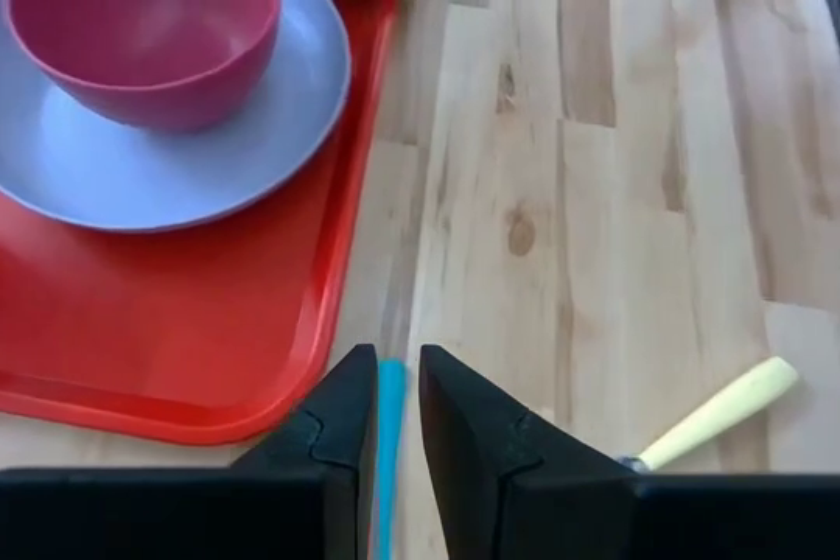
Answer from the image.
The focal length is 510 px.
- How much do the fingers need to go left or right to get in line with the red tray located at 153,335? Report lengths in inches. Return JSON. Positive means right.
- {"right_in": -5.1}
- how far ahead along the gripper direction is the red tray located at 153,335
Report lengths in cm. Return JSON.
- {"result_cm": 16.9}
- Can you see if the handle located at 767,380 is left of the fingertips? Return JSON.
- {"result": false}
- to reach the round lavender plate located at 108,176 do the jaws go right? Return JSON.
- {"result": false}
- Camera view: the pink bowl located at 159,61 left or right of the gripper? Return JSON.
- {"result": "left"}
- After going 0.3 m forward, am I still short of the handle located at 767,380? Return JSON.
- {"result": false}
